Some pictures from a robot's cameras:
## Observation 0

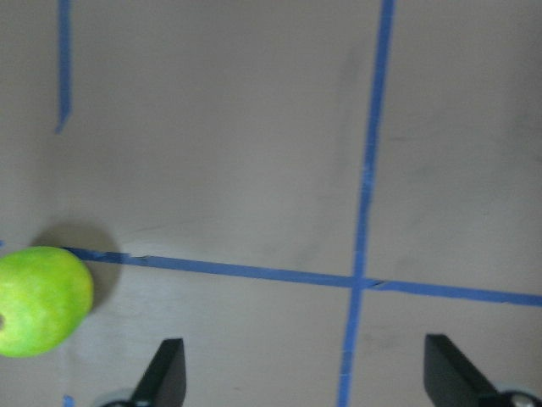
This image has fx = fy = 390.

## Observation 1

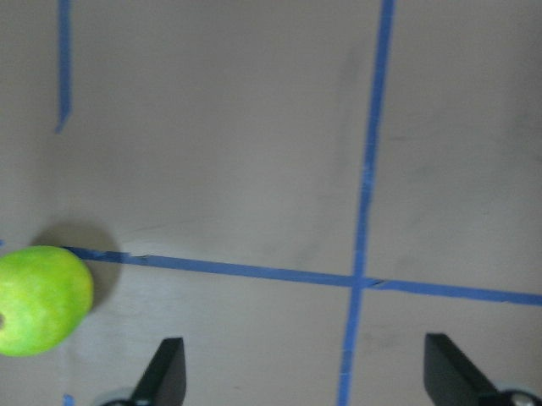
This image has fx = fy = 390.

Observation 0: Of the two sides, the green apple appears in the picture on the left.
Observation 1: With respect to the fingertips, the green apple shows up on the left side of the frame.
